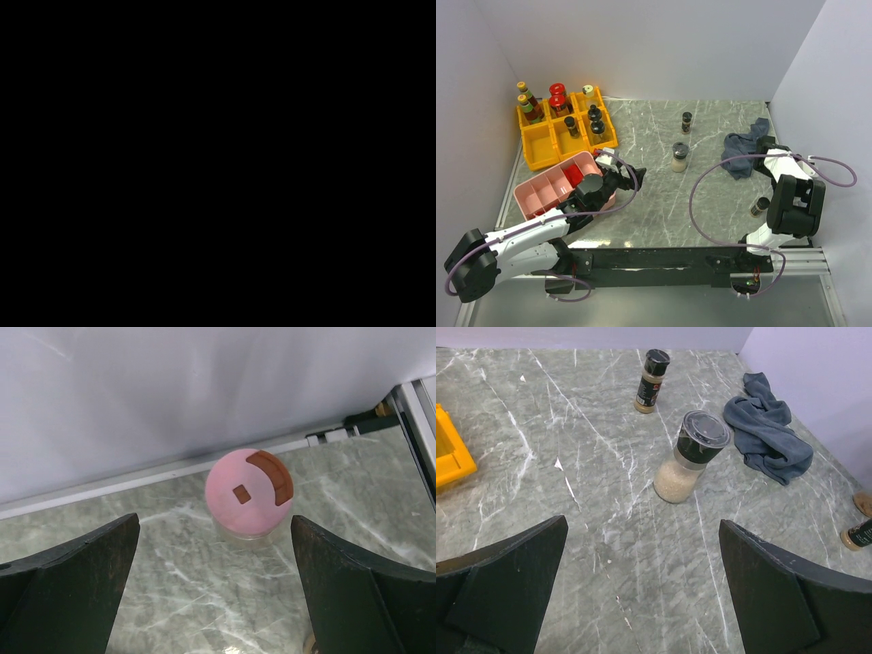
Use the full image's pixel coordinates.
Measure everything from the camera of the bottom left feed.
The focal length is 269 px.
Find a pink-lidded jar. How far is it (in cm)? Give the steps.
Pixel: (248, 494)
Edges: (206, 499), (291, 499)
Apparent size = 291 − 206 = 85 px
Real size ≈ 4.5 cm
Depth = focal length × real size ÷ apparent size = 269 × 4.5 ÷ 85 = 14.2 cm
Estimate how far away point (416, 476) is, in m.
0.238
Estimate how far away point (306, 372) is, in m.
0.198
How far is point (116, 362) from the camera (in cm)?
14.8
